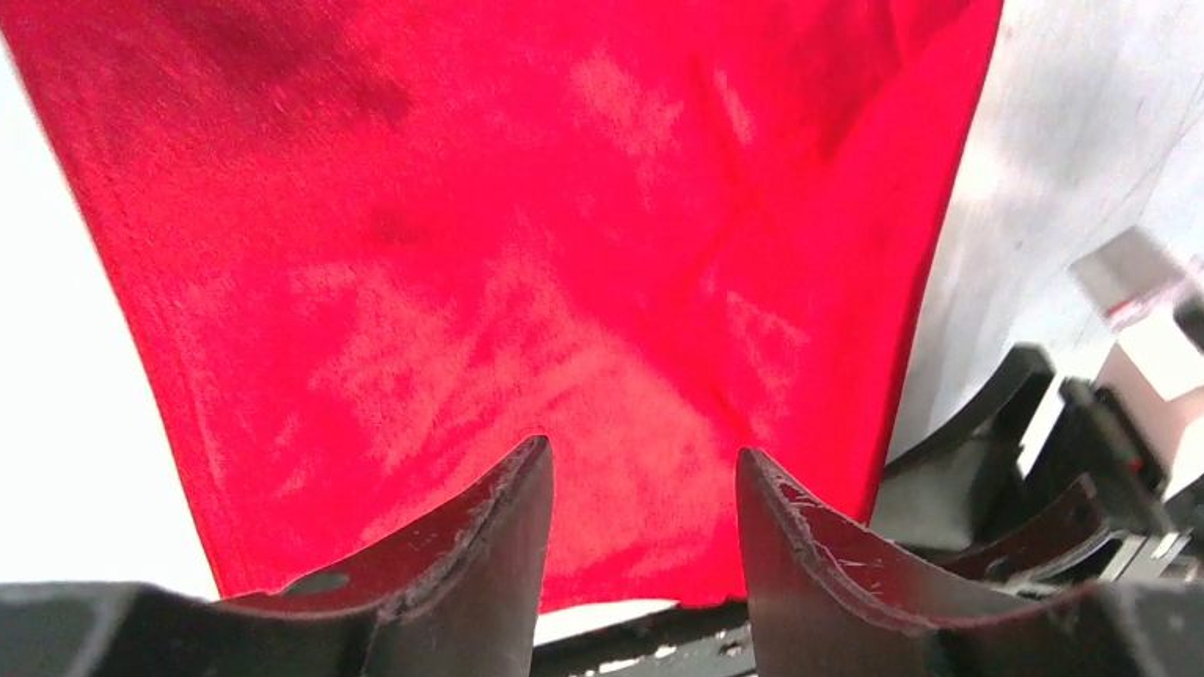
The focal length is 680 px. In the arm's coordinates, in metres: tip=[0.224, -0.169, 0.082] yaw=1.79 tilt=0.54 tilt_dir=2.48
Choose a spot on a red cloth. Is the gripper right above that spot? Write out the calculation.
Red cloth: pixel (481, 223)
Going straight down, the gripper lands at: (542, 323)
Offset right in the image ≈ -0.014 m
Offset up in the image ≈ 0.034 m
Image right, in the arm's axes = (cos(yaw), sin(yaw)) = (cos(1.79), sin(1.79)) = (-0.217, 0.976)
Image up, in the arm's axes = (-sin(yaw), cos(yaw)) = (-0.976, -0.217)
Move = offset right × image right + offset up × image up = -0.014 × (-0.217, 0.976) + 0.034 × (-0.976, -0.217) = (-0.030, -0.021) m
Goal = tip + move = (0.224, -0.169) + (-0.030, -0.021) = (0.194, -0.190) m
Length of the move = √((-0.030)² + (-0.021)²) = 0.037 m
Lined up (within 0.02 m)? 0.037 ≥ 0.02, so no
